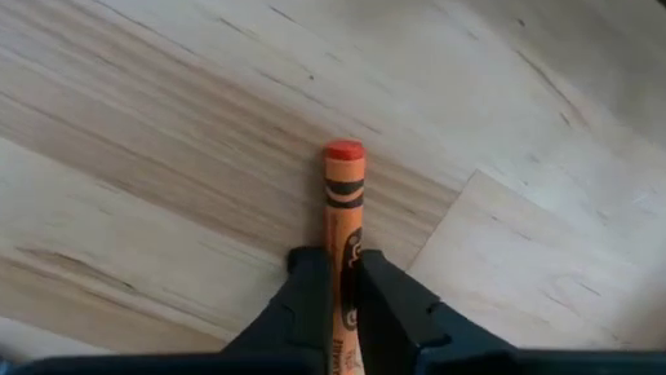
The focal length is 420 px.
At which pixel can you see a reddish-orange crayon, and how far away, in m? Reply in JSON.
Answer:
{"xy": [342, 241], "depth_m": 0.098}

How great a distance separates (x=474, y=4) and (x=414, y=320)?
66 millimetres

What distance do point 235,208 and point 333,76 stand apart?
1.46 inches

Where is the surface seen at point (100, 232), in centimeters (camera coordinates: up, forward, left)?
(-1.0, 9.2, 5.3)

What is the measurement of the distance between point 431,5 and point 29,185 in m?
0.093

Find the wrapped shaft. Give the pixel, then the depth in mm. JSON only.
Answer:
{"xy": [341, 283], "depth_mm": 98}

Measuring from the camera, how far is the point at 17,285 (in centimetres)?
9.3

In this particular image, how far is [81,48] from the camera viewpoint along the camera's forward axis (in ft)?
0.258

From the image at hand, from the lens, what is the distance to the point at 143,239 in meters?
0.095

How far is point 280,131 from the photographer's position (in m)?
0.092

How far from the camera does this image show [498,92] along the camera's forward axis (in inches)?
3.87

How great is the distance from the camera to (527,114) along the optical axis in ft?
0.333

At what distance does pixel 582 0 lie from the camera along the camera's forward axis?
0.309ft

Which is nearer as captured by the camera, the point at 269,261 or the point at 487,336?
the point at 487,336

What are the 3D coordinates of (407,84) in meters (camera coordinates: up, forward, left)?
(0.023, 0.093, -0.016)

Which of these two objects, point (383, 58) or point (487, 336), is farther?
point (383, 58)

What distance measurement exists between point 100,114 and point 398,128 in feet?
0.211

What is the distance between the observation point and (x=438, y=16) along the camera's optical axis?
90mm
